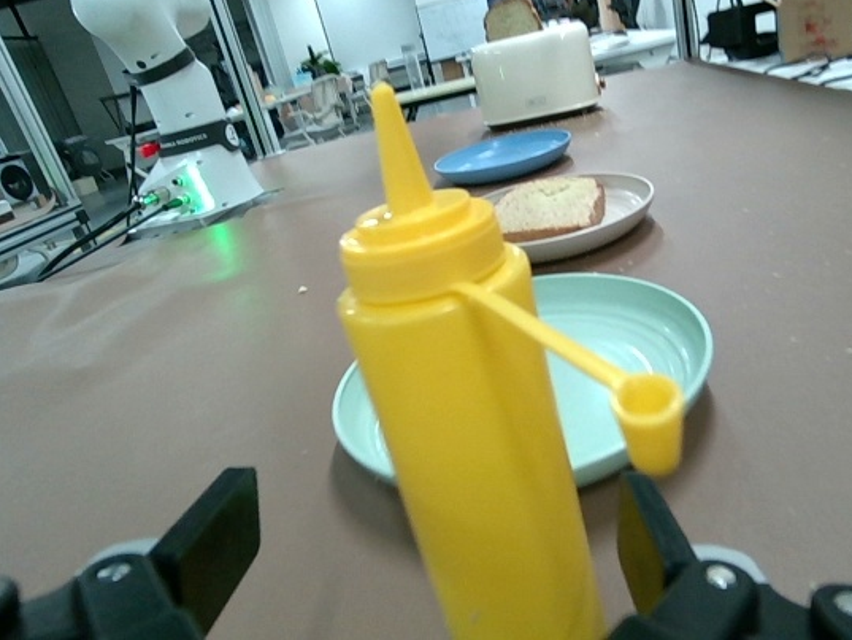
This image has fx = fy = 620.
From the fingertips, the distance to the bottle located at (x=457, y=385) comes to 2 inches.
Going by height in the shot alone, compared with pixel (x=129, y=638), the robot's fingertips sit higher.
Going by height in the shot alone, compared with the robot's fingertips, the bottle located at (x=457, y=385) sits higher.
